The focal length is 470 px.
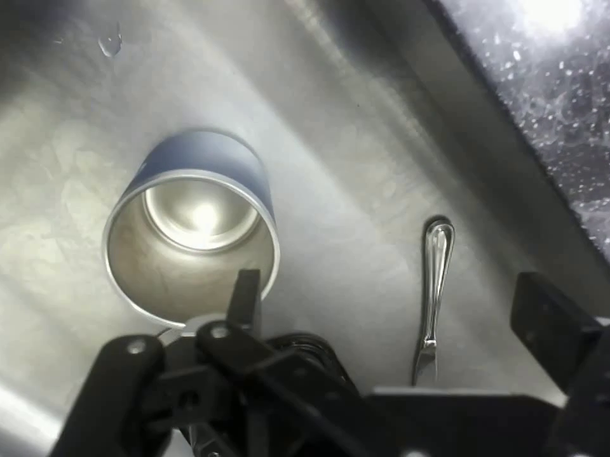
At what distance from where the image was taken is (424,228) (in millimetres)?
349

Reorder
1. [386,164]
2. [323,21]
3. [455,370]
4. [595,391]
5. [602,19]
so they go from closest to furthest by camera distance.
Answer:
[595,391], [602,19], [323,21], [386,164], [455,370]

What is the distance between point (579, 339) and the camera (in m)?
0.12

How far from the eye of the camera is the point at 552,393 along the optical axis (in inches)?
16.95

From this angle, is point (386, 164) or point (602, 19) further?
point (386, 164)

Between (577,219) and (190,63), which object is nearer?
(577,219)

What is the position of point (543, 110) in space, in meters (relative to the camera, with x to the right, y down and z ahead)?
(0.089, -0.044, 0.175)

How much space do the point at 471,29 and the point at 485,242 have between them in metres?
0.23

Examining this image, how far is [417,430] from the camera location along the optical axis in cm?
7.5

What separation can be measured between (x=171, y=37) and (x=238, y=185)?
0.12 m

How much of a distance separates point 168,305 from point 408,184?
0.18 metres

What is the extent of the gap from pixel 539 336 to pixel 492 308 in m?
0.26

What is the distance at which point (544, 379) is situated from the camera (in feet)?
1.39

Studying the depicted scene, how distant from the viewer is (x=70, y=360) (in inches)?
14.23

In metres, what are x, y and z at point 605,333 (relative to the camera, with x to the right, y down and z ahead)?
(0.076, 0.027, 0.118)

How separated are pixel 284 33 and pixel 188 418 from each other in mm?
240

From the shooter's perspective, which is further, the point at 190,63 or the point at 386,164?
the point at 386,164

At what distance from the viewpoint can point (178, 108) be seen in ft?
0.98

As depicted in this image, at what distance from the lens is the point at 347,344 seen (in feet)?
1.26

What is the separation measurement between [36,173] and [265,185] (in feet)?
0.50

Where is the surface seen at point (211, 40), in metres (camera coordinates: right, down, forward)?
(-0.057, -0.114, 0.284)

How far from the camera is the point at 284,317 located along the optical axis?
0.37 metres

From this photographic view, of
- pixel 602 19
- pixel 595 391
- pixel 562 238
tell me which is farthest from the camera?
pixel 562 238
